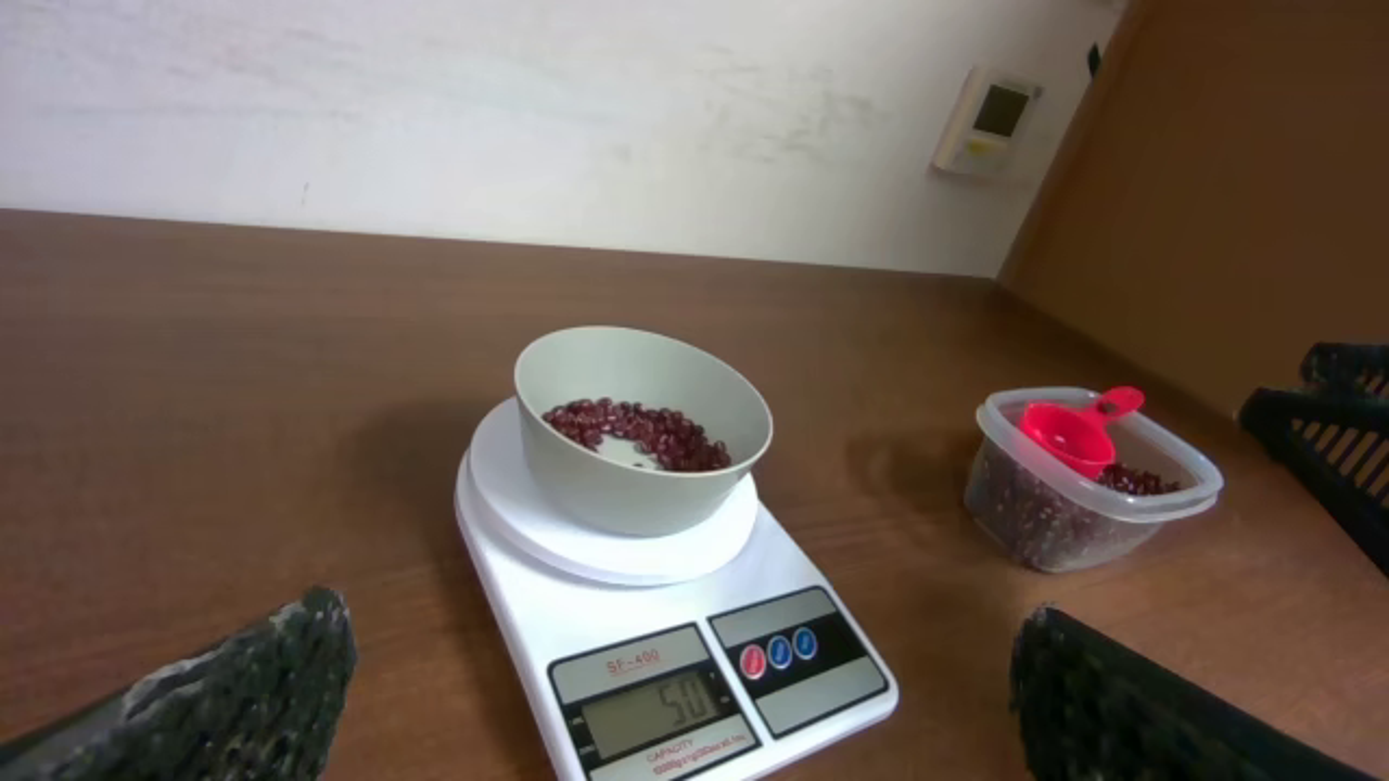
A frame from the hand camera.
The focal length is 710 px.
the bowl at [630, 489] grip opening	11 cm.
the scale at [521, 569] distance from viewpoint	29 cm.
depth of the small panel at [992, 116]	87 cm.
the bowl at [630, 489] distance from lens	28 cm.
